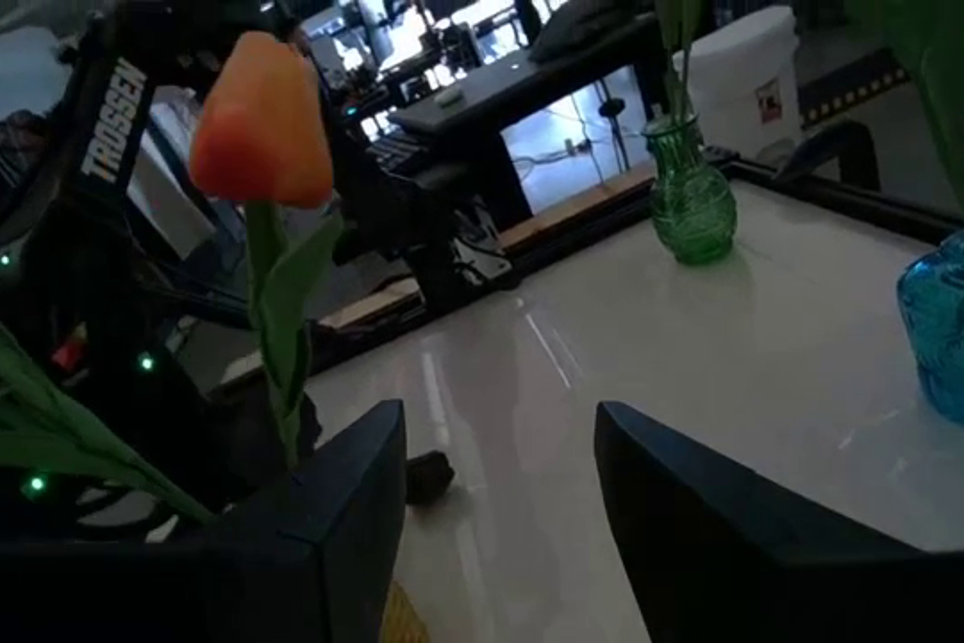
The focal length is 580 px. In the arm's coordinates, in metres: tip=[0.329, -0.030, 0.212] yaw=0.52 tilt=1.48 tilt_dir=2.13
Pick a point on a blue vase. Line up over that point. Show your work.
Blue vase: pixel (955, 284)
Spot straight below the gripper: below the image
Offset right in the image ≈ 0.194 m
Offset up in the image ≈ 0.168 m
Image right, in the arm's axes = (cos(yaw), sin(yaw)) = (cos(0.52), sin(0.52)) = (0.868, 0.497)
Image up, in the arm's axes = (-sin(yaw), cos(yaw)) = (-0.497, 0.868)
Move = offset right × image right + offset up × image up = 0.194 × (0.868, 0.497) + 0.168 × (-0.497, 0.868) = (0.085, 0.242) m
Target = tip + move = (0.329, -0.030) + (0.085, 0.242) = (0.414, 0.212) m
Length of the move = √(0.085² + 0.242²) = 0.256 m
Lined up already (within 0.02 m)? 0.256 ≥ 0.02, so no
